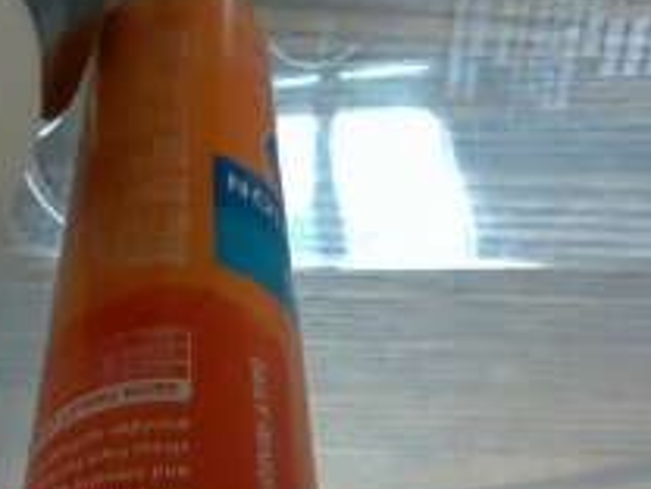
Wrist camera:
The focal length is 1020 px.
Q: How far is it from the point at (10, 105) over to the point at (568, 402)? I need it in inches.
A: 8 inches.
Q: what depth is the point at (568, 402) at
I need it in inches.
A: 10 inches.
Q: If I drew a straight line from the point at (392, 387) to the point at (640, 61), how long would it be? I need it in inches.
A: 3 inches.
Q: Report the depth value at the point at (392, 387). I need it in inches.
A: 9 inches.
Q: From the camera, how far is the point at (298, 83)? I need it in inches.
A: 8 inches.
Q: Estimate how far from the lens the point at (640, 61) is. I need it in inches.
A: 8 inches.
Q: Is the point at (92, 318) nearer than 8 inches to the camera or not?
A: Yes.
